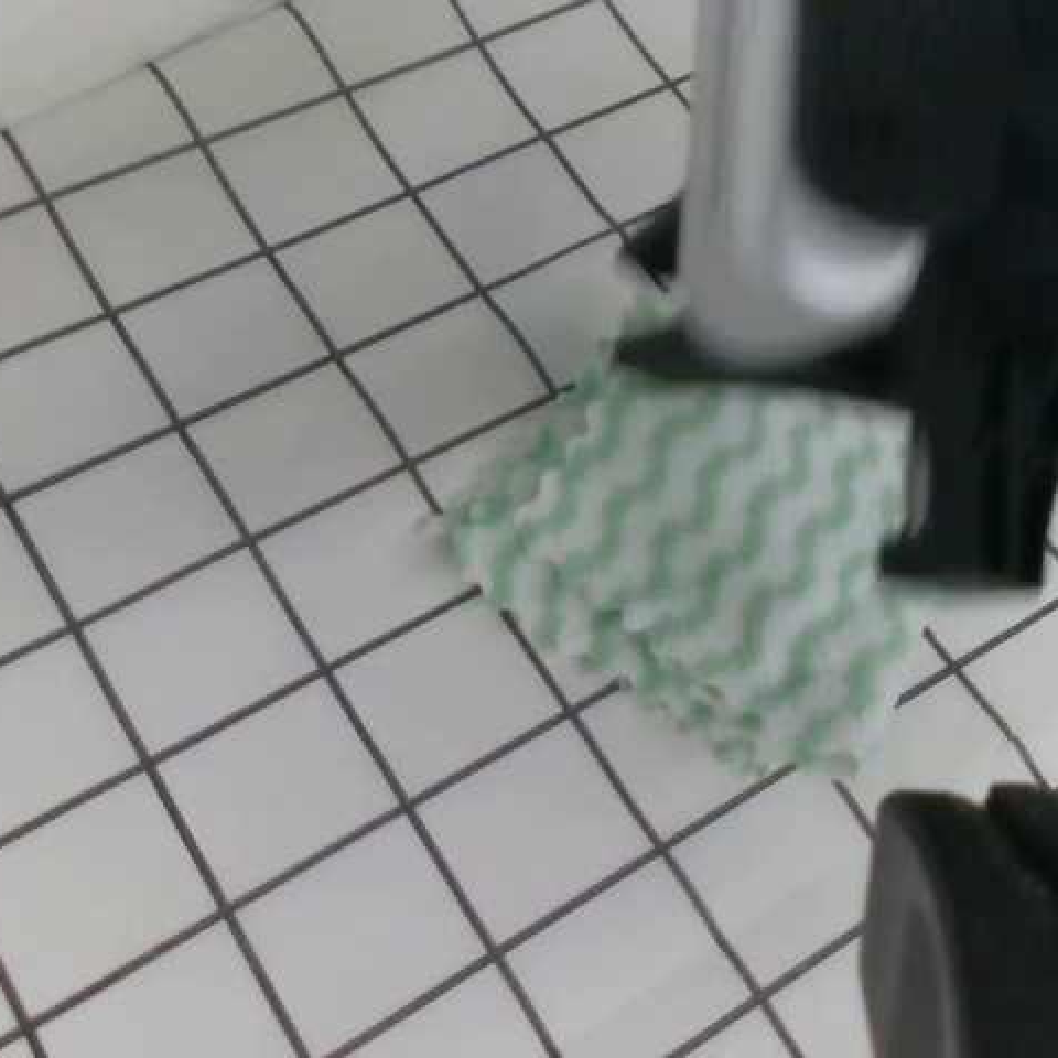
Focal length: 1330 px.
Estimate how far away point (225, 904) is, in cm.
30.5
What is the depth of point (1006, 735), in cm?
34.3
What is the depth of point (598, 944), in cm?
31.1
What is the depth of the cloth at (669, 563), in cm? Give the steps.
Physical size ≈ 12.6 cm
Edges: (449, 524), (915, 607)
Apparent size = √((915 - 449)² + (607 - 524)²) = 473 px
Distance from the camera = focal length × physical size / apparent size = 1330 × 12.6 / 473 = 35.4 cm
